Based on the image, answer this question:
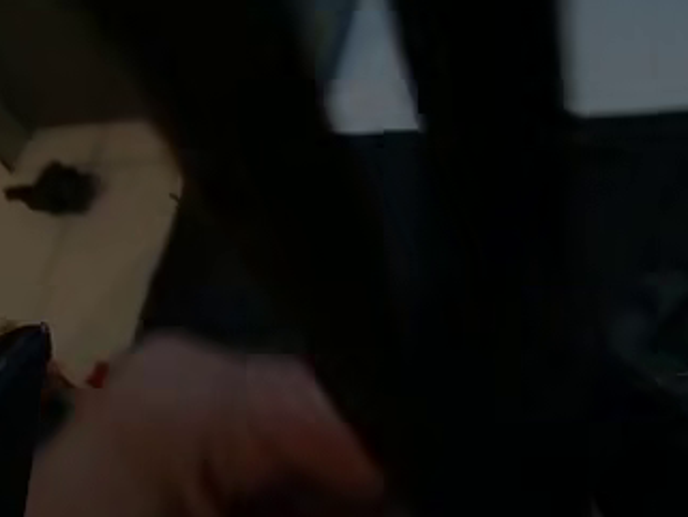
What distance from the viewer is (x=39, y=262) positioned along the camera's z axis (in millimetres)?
1090

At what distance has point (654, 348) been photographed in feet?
2.625

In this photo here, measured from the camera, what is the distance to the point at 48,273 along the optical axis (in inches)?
42.33

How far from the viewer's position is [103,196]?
1.126 meters

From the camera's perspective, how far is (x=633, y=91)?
969mm
